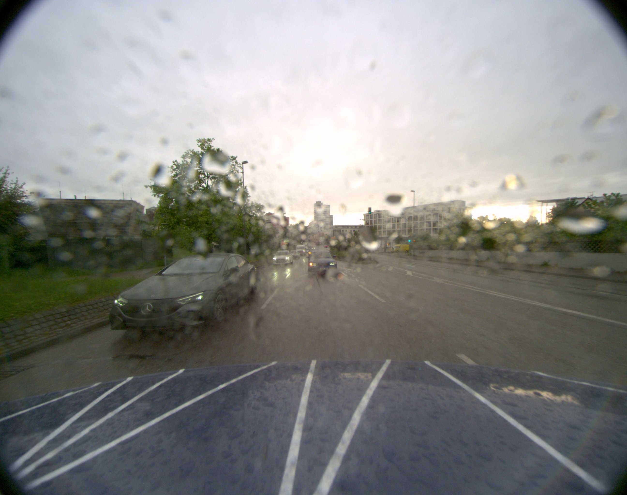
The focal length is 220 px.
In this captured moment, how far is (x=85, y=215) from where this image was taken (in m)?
21.4

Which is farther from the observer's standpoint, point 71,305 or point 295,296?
point 295,296

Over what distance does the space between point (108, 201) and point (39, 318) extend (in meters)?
23.5

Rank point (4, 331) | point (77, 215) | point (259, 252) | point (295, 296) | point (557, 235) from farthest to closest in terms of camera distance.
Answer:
point (259, 252), point (77, 215), point (557, 235), point (295, 296), point (4, 331)

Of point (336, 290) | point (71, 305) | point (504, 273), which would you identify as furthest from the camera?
point (504, 273)

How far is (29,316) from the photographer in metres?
4.32

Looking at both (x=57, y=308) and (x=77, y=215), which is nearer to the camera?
(x=57, y=308)

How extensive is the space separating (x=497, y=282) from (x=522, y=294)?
9.20 ft

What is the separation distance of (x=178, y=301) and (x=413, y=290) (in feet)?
24.4

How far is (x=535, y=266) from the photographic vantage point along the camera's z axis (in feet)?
48.5

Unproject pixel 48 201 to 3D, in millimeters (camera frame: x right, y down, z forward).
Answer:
(-24992, -4556, 20702)

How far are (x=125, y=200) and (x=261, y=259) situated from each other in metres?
14.5

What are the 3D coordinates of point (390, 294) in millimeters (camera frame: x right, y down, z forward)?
(2654, 1549, 7751)

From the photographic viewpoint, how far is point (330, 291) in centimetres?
851

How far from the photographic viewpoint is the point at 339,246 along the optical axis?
35356mm

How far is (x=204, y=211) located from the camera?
87.4 ft

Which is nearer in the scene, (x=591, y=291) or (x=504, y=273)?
(x=591, y=291)

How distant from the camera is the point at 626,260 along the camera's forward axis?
34.2 feet

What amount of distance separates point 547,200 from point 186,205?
306ft

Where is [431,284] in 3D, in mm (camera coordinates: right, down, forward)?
(5105, 1489, 9625)

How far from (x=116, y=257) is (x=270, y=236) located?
19038 mm

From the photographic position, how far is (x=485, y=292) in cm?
788

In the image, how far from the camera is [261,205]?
94.3ft
